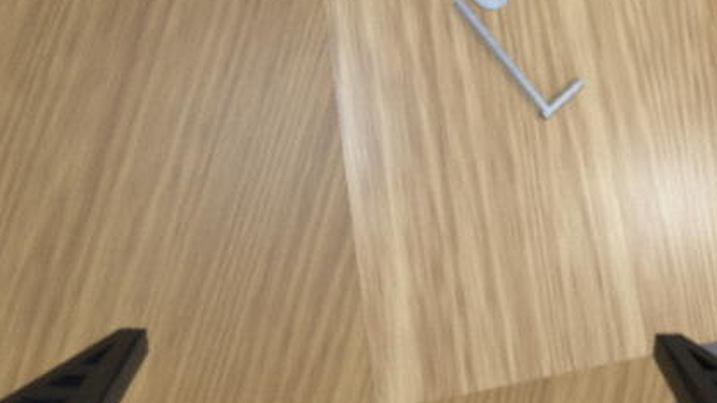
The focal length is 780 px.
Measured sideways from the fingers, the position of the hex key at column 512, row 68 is 5.1cm right.
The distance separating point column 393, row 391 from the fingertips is 23.2cm.
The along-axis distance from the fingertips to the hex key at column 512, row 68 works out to 25.3cm.
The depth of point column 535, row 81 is 37.6cm.
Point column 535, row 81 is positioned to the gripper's right.
